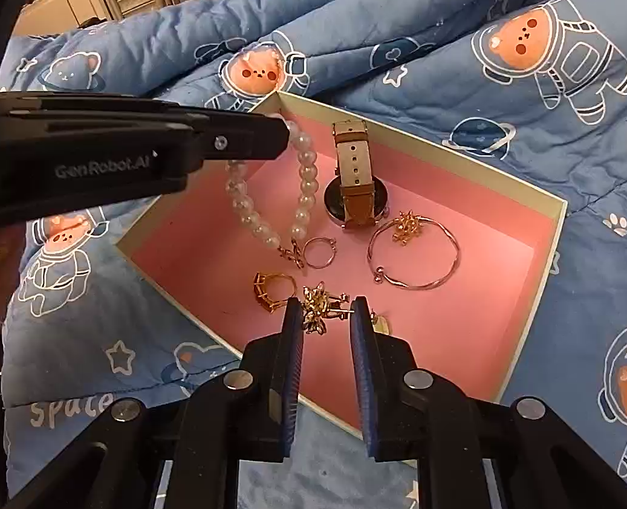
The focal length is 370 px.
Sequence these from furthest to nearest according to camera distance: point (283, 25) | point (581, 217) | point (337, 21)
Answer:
point (283, 25)
point (337, 21)
point (581, 217)

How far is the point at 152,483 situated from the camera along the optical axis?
6.4 centimetres

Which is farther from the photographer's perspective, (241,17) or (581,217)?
(241,17)

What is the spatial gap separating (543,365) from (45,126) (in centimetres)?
22.8

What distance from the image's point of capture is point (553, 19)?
16.1cm

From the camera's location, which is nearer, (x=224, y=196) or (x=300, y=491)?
(x=300, y=491)

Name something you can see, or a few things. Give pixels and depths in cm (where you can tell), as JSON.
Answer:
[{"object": "pearl bracelet", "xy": [304, 185]}, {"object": "gold ring", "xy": [272, 291]}, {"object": "thin bangle", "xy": [413, 250]}, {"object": "small ring", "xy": [320, 252]}, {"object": "pink-lined box", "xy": [482, 257], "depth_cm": 20.5}, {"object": "tan strap", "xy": [352, 178], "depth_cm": 18.7}]

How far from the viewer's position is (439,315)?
19.4 cm

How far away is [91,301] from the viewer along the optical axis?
216 mm

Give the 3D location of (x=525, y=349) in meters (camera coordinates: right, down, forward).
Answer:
(0.113, 0.054, 0.173)

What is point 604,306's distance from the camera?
172 mm

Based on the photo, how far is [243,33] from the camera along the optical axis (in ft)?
0.840

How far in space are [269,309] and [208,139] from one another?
112mm

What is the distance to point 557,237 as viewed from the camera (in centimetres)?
15.2

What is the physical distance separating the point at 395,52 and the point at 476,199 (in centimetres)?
12.6

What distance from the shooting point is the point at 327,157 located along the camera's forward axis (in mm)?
259

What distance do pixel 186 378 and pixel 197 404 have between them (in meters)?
0.135

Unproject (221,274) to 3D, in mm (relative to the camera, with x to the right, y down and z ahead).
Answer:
(-56, 13, 224)
